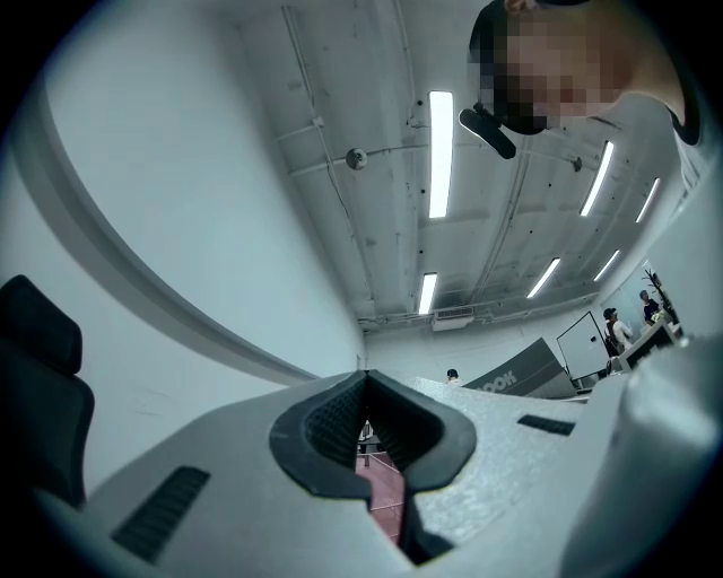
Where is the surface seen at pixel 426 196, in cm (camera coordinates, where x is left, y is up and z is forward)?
(-88.1, 128.0, 213.9)

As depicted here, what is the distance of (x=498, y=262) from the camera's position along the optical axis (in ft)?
10.83

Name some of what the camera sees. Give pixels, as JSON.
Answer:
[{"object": "notebook", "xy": [529, 374]}]

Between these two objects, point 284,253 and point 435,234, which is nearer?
point 284,253

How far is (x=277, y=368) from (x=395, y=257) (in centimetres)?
241.1

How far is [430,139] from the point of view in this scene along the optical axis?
1125mm

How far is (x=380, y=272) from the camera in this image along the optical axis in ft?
10.43

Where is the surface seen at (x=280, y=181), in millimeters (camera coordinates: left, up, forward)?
(796, 1038, 1395)

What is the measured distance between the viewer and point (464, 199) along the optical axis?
2.12 meters

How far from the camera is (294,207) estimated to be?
1658 millimetres

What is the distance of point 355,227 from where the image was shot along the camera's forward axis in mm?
2415

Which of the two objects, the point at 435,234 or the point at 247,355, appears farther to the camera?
the point at 435,234

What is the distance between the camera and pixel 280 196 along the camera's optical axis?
139.5 centimetres

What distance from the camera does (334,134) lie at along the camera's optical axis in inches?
57.07

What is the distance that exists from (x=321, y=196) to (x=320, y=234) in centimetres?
53.9

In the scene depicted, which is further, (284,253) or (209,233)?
(284,253)

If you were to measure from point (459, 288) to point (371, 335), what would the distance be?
2.63 m

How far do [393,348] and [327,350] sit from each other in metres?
2.75
